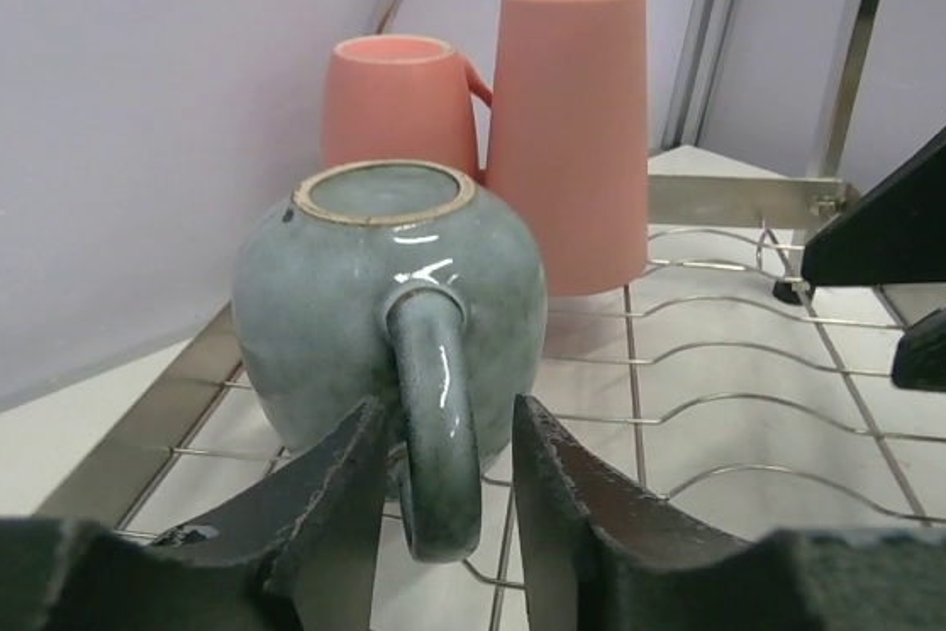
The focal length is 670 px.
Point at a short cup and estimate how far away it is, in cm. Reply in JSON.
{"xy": [399, 107], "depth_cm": 28.5}
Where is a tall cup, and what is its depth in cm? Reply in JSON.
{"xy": [570, 139], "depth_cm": 28.6}
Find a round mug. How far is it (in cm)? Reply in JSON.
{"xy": [377, 307], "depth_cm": 16.2}
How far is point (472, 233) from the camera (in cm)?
17.6
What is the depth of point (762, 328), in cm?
37.9
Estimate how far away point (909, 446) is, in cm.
30.4
